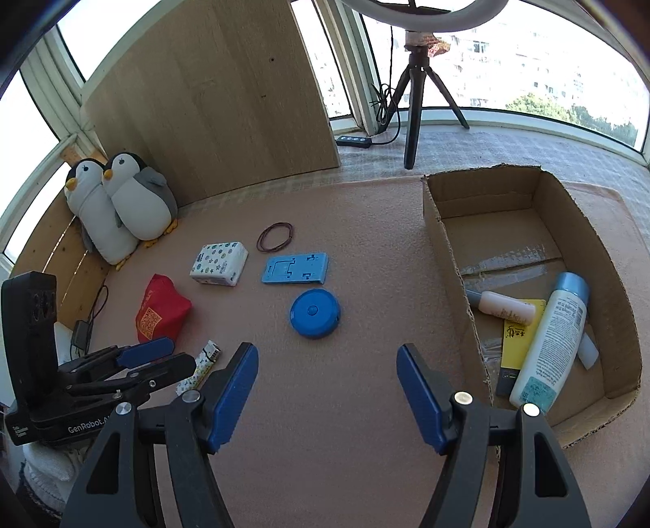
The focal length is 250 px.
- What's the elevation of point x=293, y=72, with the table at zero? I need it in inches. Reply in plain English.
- Its height is 6.7 inches.
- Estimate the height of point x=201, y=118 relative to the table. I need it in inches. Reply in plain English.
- Its height is 6.2 inches.
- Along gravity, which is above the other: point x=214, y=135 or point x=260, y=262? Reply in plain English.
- Point x=214, y=135 is higher.
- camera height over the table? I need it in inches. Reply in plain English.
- It's 8.6 inches up.
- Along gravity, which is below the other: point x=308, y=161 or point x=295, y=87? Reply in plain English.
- It's point x=308, y=161.
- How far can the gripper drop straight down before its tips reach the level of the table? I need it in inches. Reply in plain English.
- The tips are 3.8 inches up.
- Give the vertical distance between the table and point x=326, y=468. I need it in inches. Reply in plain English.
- It's 0.0 inches up.
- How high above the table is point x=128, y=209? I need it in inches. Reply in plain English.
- Its height is 4.1 inches.
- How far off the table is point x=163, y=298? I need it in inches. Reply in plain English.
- Its height is 1.5 inches.
